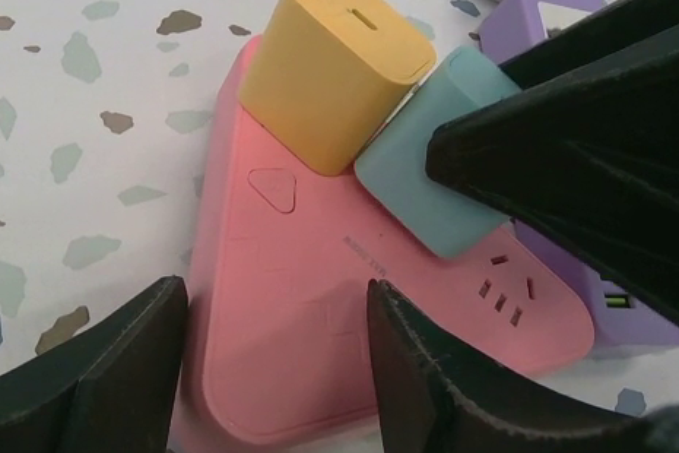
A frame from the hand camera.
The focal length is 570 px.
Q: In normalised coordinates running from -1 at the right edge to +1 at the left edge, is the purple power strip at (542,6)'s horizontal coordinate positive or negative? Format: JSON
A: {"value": "negative"}
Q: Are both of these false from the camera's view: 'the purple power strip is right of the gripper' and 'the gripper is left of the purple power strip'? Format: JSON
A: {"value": "no"}
